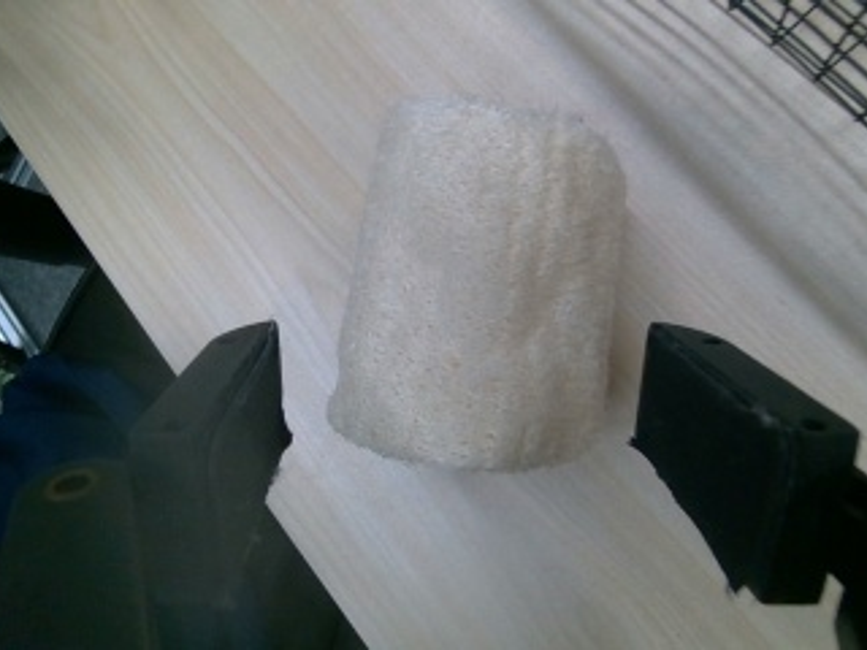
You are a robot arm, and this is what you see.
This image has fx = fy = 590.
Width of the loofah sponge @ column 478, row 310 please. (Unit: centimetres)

5.9

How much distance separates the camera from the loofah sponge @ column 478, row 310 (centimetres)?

12.0

